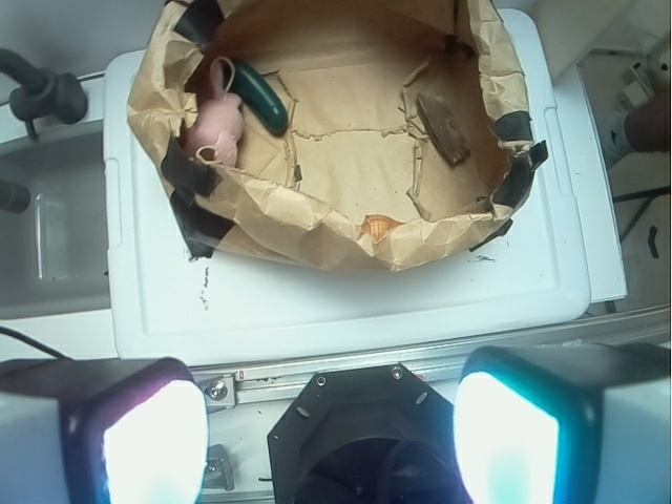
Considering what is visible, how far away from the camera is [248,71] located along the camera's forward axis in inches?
11.77

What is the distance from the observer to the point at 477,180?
30.0 centimetres

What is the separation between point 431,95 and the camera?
0.310m

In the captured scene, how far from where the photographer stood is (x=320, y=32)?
11.91 inches

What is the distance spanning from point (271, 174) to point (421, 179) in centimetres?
13.4

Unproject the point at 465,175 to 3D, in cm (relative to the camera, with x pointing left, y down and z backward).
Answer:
(-12.9, -7.2, -30.2)

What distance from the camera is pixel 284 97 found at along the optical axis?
31.7cm

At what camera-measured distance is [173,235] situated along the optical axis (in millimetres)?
309

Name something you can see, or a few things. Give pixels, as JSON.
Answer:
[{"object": "round brown paper bin", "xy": [314, 215]}, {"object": "white tabletop", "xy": [347, 300]}]

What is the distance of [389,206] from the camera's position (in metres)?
0.306

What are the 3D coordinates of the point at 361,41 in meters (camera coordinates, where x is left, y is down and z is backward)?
(-0.039, -0.198, -0.309)

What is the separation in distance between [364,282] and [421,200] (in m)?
0.089

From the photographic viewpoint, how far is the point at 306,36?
30.4 centimetres
